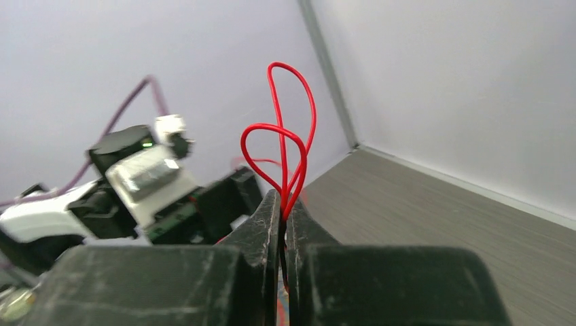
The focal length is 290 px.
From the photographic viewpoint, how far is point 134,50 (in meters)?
0.72

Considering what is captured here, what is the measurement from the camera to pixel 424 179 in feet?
2.62

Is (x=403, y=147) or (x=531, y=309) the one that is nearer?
(x=531, y=309)

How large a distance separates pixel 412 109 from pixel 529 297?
1.530 ft

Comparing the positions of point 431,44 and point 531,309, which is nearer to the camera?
point 531,309

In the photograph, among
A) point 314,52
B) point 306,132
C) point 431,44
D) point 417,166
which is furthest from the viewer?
point 306,132

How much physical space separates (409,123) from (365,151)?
23.7cm

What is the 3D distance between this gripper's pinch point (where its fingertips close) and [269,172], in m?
0.85

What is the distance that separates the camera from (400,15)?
638 mm

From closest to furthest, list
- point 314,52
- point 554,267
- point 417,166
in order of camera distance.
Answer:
1. point 554,267
2. point 417,166
3. point 314,52

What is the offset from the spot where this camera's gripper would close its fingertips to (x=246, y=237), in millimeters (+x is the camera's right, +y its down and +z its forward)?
(-10, 5, -63)

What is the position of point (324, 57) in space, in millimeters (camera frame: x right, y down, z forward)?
(110, -339, 934)

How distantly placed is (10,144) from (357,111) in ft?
3.07

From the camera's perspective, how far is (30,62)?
639 mm

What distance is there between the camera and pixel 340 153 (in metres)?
1.10

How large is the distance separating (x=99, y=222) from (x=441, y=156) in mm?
764

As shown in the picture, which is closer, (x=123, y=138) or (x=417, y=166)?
(x=123, y=138)

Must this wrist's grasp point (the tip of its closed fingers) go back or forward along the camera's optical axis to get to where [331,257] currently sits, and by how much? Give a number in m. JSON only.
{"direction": "back", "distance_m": 0.116}

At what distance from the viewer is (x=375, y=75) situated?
2.675 ft

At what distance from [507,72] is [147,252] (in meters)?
0.66

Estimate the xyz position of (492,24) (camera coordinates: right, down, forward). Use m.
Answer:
(0.346, -0.239, 0.497)

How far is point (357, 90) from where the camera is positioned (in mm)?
921

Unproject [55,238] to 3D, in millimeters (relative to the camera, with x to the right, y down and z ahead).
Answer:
(-380, 120, 472)

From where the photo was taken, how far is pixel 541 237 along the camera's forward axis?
55.2cm

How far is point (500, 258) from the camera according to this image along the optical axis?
21.64 inches

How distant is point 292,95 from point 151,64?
1.363ft

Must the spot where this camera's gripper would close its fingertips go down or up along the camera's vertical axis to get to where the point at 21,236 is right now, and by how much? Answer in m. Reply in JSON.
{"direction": "down", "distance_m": 0.092}
